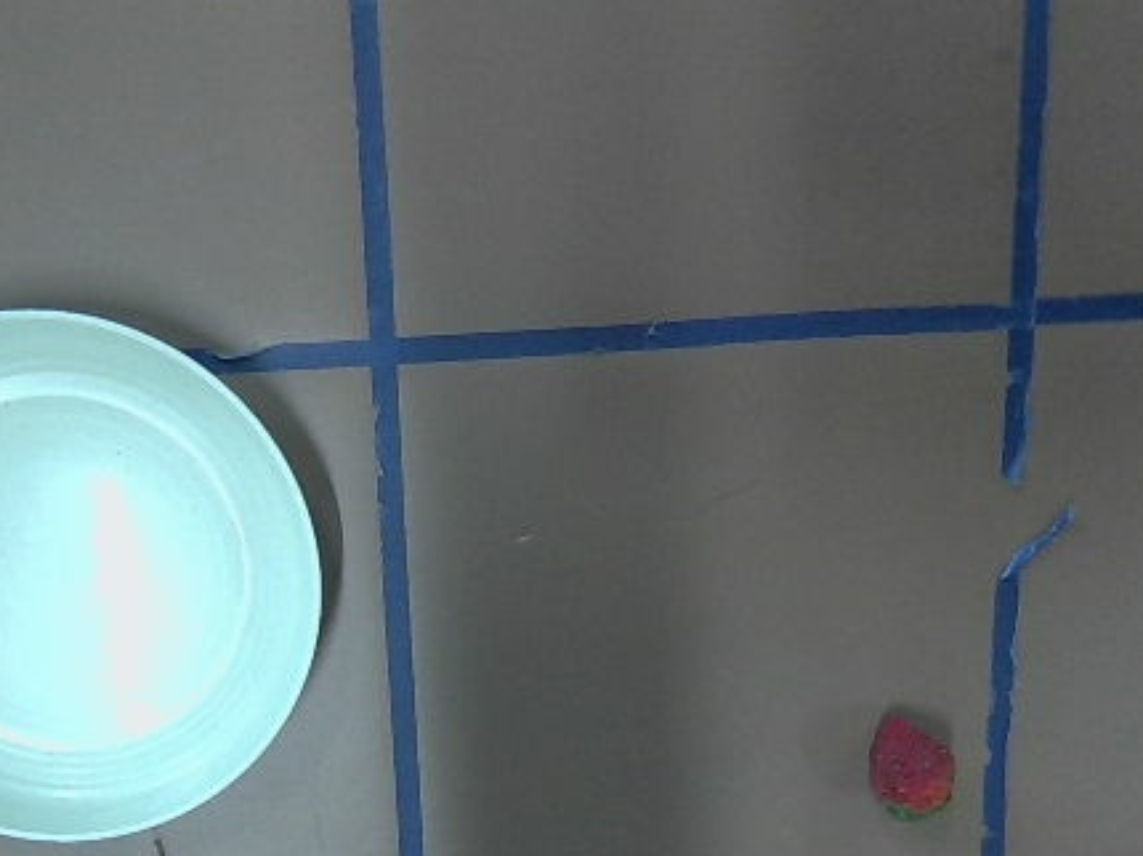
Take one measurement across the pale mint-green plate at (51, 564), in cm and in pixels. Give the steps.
Physical span: about 19.9 cm
Edge pixels: (47, 312), (47, 838)
Span in the image = 838 - 312 = 526 px
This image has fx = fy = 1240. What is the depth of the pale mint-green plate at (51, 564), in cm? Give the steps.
Depth = focal length * physical span / span in the image = 1240 * 19.9 / 526 = 46.9 cm
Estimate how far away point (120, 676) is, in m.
0.481
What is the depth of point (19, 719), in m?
0.484
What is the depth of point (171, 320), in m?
0.457
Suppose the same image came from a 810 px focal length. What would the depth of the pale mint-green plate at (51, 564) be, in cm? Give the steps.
Depth = focal length * physical span / span in the image = 810 * 19.9 / 526 = 30.6 cm
